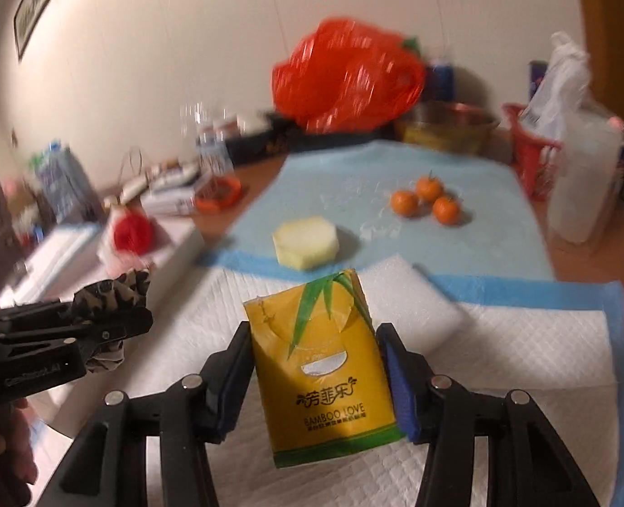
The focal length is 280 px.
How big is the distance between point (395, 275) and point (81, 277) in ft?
1.56

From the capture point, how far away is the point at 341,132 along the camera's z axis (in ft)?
1.43

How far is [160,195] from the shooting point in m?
0.43

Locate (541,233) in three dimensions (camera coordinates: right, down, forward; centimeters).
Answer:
(28.2, -2.6, 25.7)

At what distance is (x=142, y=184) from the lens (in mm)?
790

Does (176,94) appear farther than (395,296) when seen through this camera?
Yes

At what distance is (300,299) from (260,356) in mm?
28

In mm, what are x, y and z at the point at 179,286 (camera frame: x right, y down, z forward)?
(-154, 38, 297)

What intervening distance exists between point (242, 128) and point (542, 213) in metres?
0.56

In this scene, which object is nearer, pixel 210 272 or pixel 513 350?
pixel 513 350

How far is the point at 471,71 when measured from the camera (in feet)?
1.53

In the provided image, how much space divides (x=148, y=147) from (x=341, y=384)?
1.19 metres

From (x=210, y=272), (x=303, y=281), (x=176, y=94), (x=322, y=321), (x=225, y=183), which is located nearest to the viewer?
(x=322, y=321)

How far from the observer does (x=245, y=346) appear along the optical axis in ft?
0.32

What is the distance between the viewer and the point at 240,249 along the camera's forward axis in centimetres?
32.8

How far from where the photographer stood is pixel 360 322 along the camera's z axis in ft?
0.34

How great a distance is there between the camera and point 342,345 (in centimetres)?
9.9
